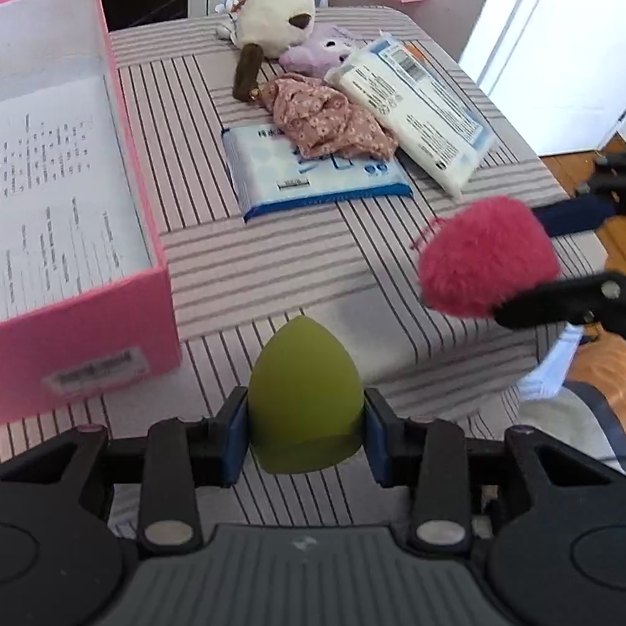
Input: Rebuilding this photo as paper cutout layers, should the plush toy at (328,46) be placed in front of the olive-green egg-shaped sponge?
Output: no
Input: In a depth image where larger numbers mean farther from the camera, which would have the smaller value, the plush toy or the olive-green egg-shaped sponge?
Output: the olive-green egg-shaped sponge
Input: If y increases upward from the bottom of the image, is the y of the plush toy minus the y of the olive-green egg-shaped sponge negative or positive?
Output: positive
Input: If you scatter-plot the objects' pixel coordinates on matplotlib's default y-up axes without inverting them, which of the plush toy or the olive-green egg-shaped sponge is plotted lower?
Output: the plush toy
